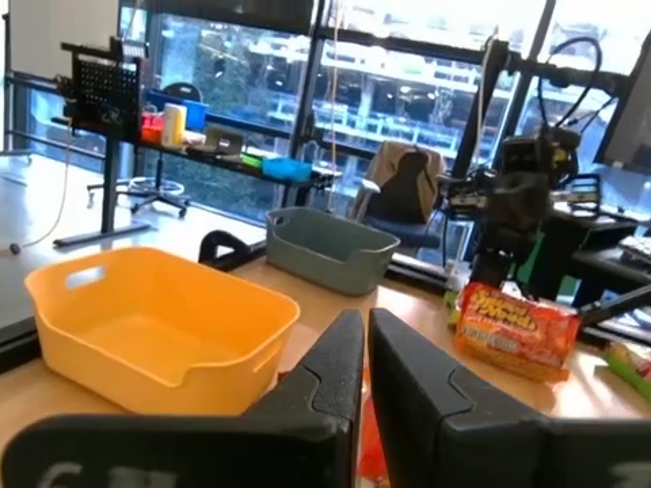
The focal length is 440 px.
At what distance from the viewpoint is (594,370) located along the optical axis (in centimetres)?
59.9

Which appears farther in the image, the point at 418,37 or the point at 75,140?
the point at 75,140

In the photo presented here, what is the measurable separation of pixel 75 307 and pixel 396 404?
15.87 inches

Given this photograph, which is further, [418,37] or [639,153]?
[418,37]

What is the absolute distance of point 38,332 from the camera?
1.150 feet

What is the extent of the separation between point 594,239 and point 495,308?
698 mm

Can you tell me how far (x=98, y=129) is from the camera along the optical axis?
7.388 ft

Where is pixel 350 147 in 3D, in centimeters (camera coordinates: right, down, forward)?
(19.8, -77.0, 350.2)

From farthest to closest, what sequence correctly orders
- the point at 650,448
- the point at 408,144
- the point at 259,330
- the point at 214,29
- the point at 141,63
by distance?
the point at 214,29, the point at 408,144, the point at 141,63, the point at 259,330, the point at 650,448

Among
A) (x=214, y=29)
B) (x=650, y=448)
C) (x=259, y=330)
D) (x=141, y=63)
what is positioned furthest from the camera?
(x=214, y=29)

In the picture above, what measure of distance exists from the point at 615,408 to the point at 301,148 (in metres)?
3.001

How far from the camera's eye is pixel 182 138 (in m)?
2.286

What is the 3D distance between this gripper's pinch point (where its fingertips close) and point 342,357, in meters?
0.032

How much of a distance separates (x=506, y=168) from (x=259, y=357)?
0.437m

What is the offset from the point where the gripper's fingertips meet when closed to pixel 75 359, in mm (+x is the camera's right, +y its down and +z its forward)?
(-205, 71, 230)

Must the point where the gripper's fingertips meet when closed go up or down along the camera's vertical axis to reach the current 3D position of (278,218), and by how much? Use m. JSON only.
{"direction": "up", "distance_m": 0.063}

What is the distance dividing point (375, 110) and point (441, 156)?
66.5 cm

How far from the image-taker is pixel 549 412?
1.555ft

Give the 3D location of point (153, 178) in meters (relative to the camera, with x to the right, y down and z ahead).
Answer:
(-1.532, -0.586, 3.899)

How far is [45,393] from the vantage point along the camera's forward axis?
33.8cm

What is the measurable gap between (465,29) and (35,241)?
126.43 inches

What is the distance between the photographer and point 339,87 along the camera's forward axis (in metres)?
3.450

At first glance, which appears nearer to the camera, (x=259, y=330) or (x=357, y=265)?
(x=259, y=330)

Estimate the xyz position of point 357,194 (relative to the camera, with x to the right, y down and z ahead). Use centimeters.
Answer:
(22.6, -35.3, 314.7)

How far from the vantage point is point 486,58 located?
3.681ft

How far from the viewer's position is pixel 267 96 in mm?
3566

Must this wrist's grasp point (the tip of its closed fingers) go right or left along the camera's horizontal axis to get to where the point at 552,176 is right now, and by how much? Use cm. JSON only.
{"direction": "right", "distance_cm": 30.0}
